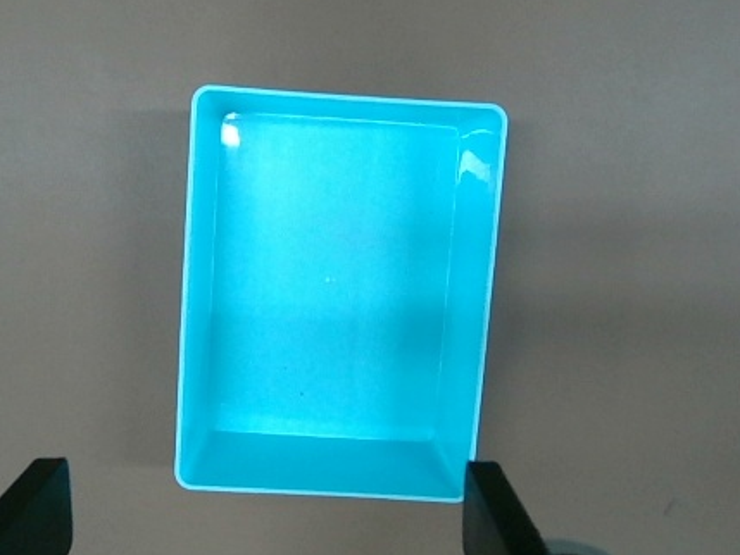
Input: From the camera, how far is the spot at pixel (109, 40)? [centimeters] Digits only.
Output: 56.9
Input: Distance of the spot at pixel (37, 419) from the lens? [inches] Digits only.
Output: 24.1
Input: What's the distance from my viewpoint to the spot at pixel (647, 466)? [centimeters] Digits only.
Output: 69.0
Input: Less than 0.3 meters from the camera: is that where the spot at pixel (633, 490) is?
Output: No.
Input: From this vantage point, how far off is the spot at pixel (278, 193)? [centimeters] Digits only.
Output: 60.8
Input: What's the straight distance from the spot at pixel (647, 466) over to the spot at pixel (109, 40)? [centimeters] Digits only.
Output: 65.3
